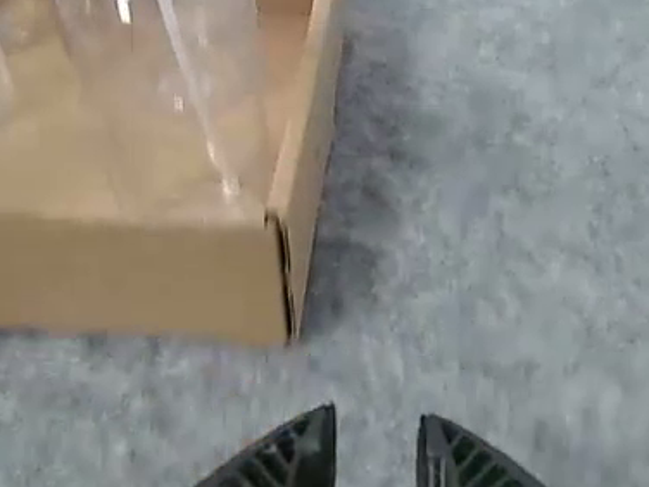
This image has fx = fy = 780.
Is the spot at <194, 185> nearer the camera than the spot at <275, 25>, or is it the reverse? The spot at <194, 185> is nearer the lens.
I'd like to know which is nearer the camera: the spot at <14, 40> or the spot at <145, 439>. That would be the spot at <145, 439>.
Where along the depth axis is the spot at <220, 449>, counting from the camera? It's 21.1 cm away.
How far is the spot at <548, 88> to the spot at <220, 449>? Best guess: 18.8 cm.
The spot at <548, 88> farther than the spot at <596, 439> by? About 9.5 cm further away.
